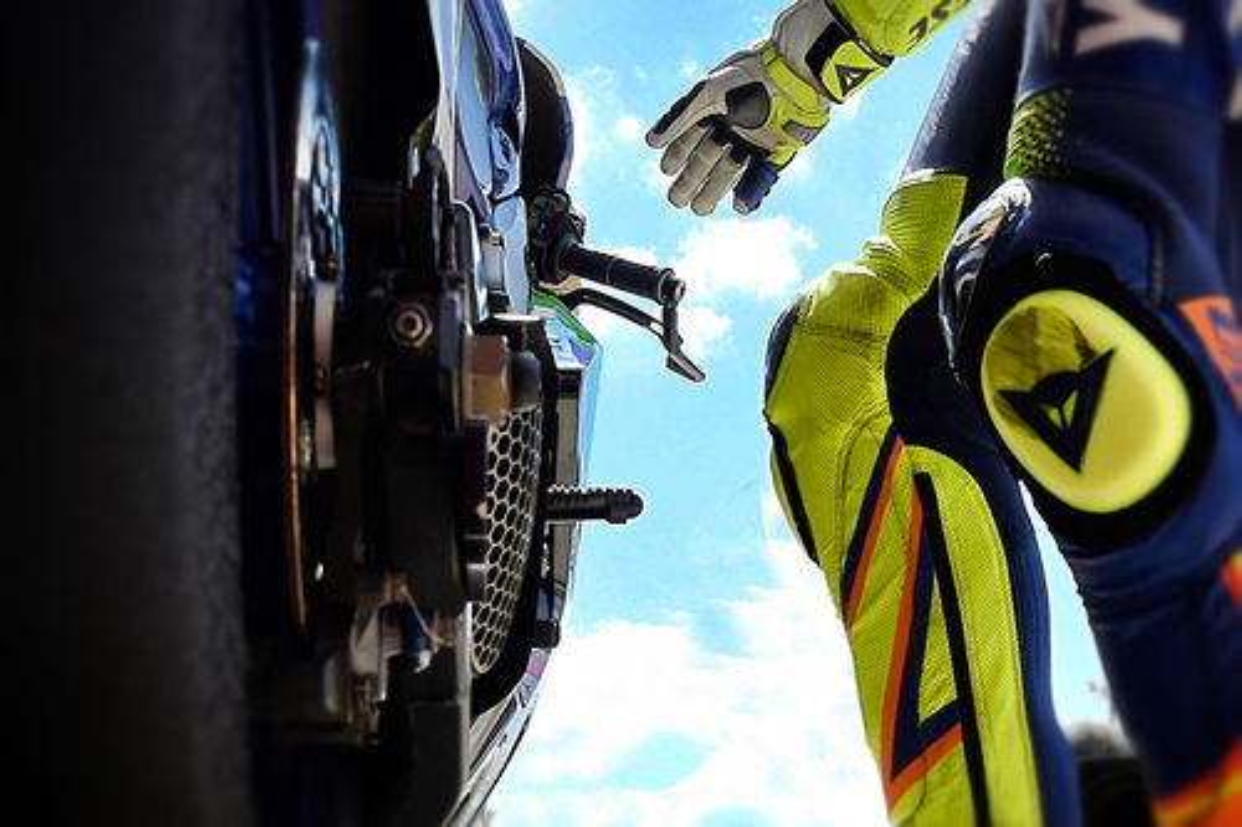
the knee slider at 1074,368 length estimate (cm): 20.0
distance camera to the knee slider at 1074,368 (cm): 91.2
